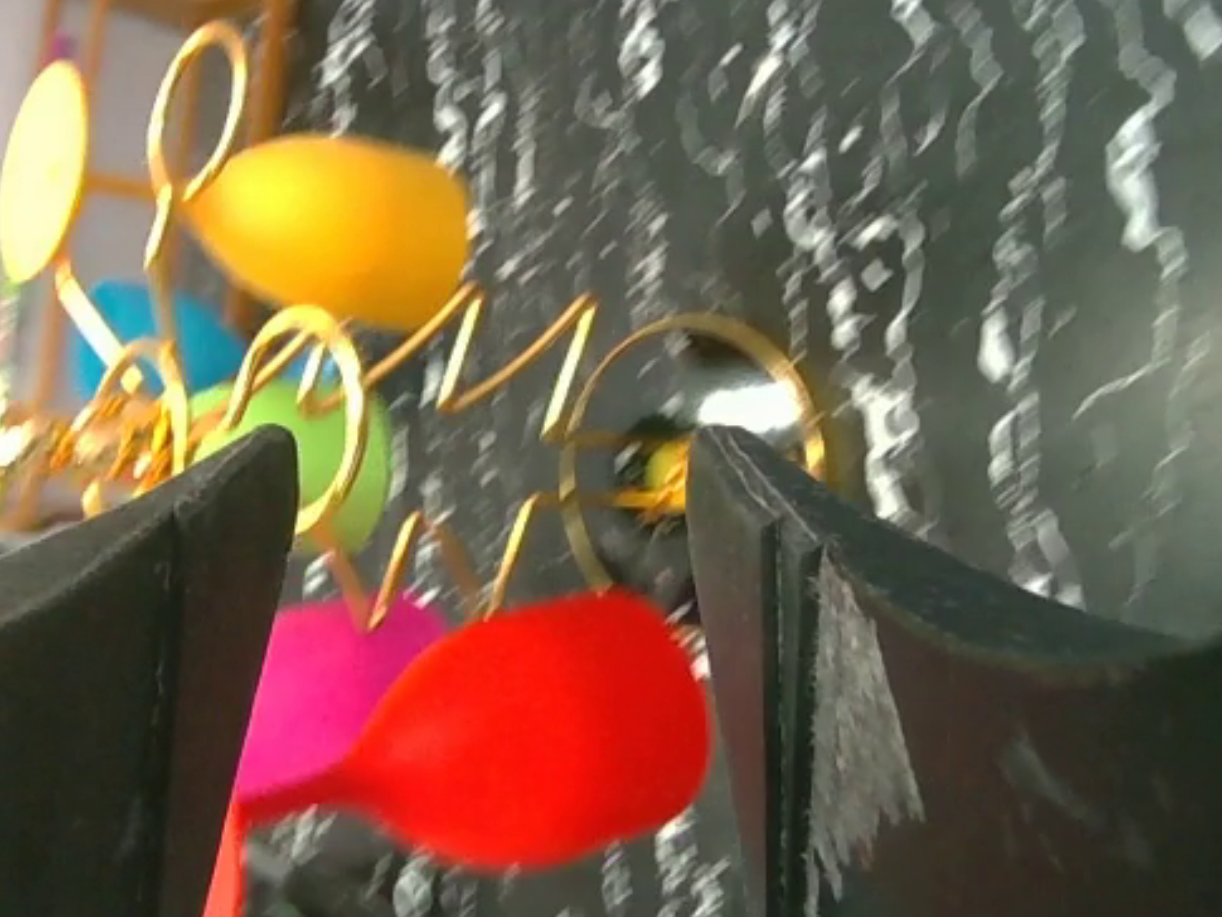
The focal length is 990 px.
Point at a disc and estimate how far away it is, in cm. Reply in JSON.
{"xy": [44, 167], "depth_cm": 34.6}
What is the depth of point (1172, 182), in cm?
37.0
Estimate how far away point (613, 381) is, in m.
0.532
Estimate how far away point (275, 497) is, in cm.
13.9
